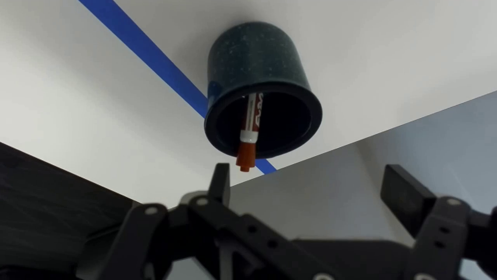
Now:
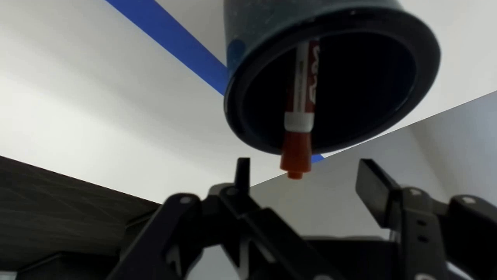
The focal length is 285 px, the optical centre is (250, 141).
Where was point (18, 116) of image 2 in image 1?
[47, 120]
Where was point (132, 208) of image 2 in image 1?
[95, 221]
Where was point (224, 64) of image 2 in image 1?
[205, 97]
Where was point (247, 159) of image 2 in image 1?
moved
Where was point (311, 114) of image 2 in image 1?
[256, 132]
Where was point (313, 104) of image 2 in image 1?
[257, 126]
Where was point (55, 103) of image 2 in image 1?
[79, 112]
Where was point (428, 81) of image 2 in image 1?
[317, 123]
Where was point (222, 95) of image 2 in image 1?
[201, 115]
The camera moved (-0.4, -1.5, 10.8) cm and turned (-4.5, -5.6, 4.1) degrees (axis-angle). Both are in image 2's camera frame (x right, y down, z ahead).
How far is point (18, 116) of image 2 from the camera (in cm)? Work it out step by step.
Same point in image 1: (47, 120)
Lens distortion: small
Without the rotation = (47, 120) rotated by (4.5, 5.6, -4.1) degrees = (84, 112)
Parallax in x = 84 - 18 = 66 px
Pixels from centre = 84 - 250 = -166 px
Depth = (focal length · move right - pixels from centre · move ahead) / parallax = (285 · (-0.4) - (-166) · 10.8) / 66 = (-114 - (-1792.8)) / 66 = 1678.8 / 66 = 25.4 cm
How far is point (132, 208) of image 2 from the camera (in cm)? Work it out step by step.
Same point in image 1: (95, 221)
Lens distortion: small
Without the rotation = (95, 221) rotated by (4.5, 5.6, -4.1) degrees = (137, 203)
Parallax in x = 137 - 132 = 5 px, too small to triangulate
Estimated depth ≈ 216.7 cm
